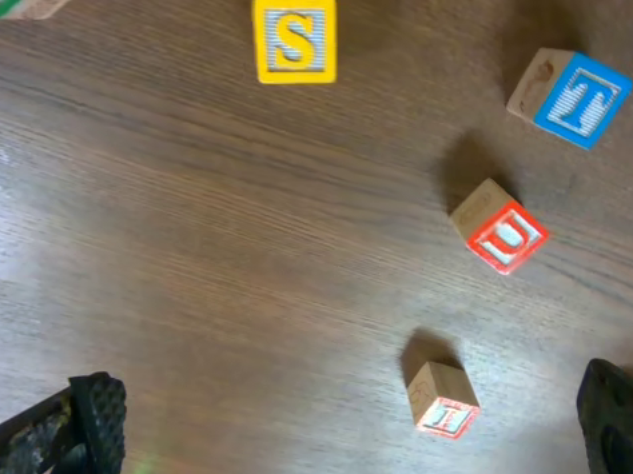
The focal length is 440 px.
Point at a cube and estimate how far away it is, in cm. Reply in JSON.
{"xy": [570, 94], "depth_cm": 17.4}
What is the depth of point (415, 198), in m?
0.226
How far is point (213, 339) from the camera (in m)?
0.266
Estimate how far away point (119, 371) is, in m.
0.276
